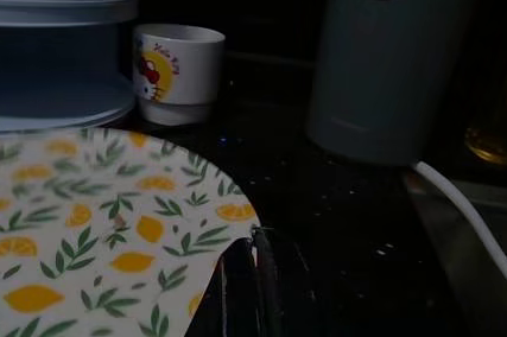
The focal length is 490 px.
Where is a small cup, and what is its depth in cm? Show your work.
Location: (176, 57)
Endpoints: (133, 72), (219, 77)
Apparent span = sqrt((219 - 133)**2 + (77 - 72)**2) = 86 px
Actual span ~ 7.7 cm
Depth = focal length * actual span / apparent span = 490 * 7.7 / 86 = 43.9 cm
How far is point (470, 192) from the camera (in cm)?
43.7
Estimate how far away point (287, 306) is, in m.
0.076
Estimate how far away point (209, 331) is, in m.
0.076
